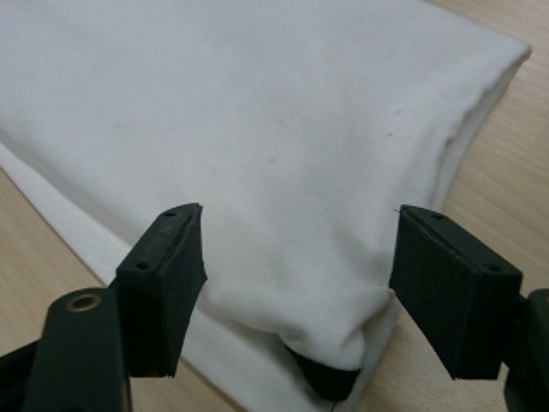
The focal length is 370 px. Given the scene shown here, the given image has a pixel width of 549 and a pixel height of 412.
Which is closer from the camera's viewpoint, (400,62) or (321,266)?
(321,266)

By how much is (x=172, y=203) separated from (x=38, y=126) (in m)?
0.07

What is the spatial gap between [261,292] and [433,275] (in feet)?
0.14

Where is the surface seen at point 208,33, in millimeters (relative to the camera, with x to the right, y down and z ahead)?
(-32, -85, 181)

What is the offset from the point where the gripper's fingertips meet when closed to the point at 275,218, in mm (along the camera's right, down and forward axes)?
(-5, -3, 3)

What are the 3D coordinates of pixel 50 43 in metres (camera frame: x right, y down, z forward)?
(-0.110, -0.080, 0.178)

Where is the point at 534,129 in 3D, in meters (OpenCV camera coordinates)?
(0.106, -0.031, 0.154)

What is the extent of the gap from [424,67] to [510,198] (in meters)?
0.07

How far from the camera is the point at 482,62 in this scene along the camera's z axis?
0.529ft

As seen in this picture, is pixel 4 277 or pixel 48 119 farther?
pixel 48 119

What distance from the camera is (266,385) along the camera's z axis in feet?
0.35

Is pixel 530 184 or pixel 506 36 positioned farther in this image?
pixel 506 36

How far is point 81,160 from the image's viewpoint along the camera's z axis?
14.3cm

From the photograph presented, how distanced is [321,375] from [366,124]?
0.10 metres

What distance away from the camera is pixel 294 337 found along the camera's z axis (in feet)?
0.29

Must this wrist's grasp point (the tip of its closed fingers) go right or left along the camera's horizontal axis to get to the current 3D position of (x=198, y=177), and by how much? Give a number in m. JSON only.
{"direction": "left", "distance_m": 0.034}

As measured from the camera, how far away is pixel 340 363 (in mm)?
87

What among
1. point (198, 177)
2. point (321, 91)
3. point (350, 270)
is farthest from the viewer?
point (321, 91)

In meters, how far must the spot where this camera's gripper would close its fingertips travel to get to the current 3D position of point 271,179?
0.03

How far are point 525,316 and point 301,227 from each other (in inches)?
2.37

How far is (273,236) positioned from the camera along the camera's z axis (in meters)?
0.11

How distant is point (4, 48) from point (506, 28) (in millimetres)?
248

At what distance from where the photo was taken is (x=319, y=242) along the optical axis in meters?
0.11

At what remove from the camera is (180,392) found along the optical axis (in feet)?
0.34

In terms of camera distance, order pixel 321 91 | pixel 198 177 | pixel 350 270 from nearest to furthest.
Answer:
pixel 350 270 → pixel 198 177 → pixel 321 91

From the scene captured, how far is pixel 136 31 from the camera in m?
0.18

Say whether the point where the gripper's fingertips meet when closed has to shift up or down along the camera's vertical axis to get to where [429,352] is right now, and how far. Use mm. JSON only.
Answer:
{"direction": "down", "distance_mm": 37}
